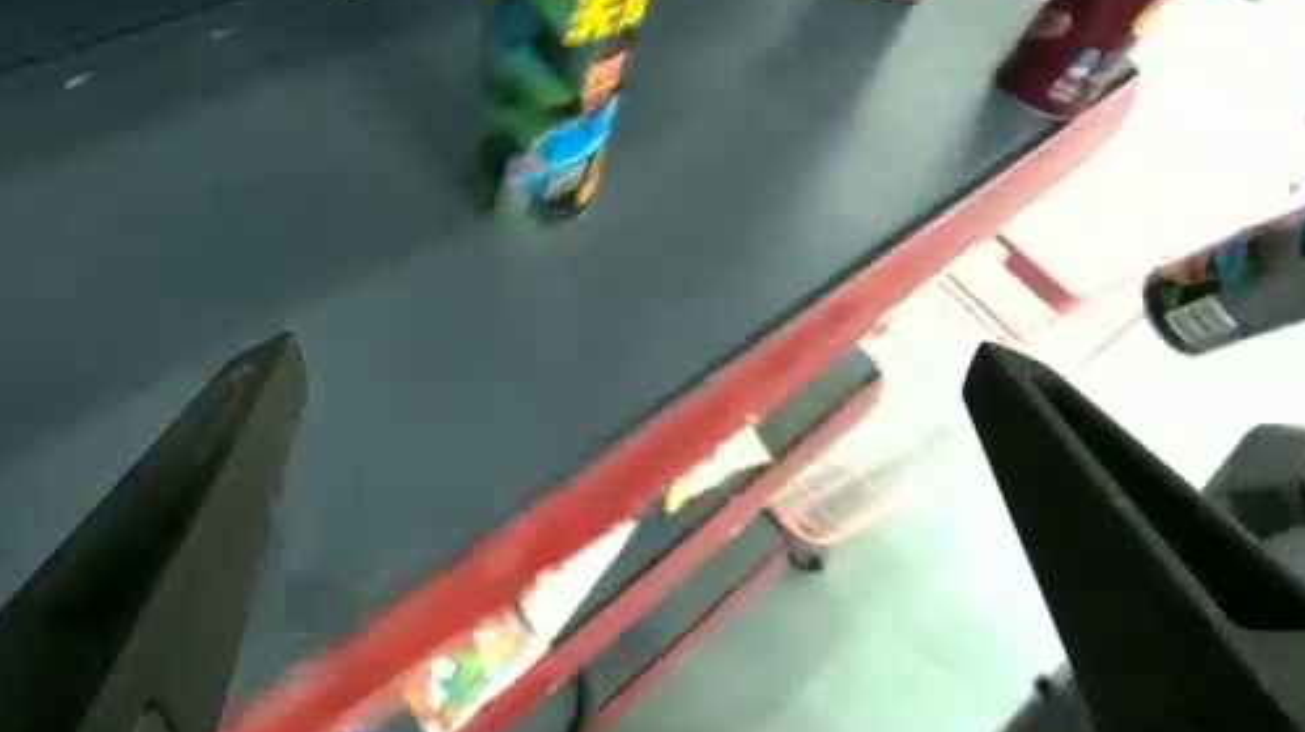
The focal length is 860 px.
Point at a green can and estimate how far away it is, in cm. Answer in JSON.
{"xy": [566, 66], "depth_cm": 37.5}
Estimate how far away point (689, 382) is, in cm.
41.4
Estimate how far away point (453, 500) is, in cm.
36.2
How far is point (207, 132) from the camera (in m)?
0.456
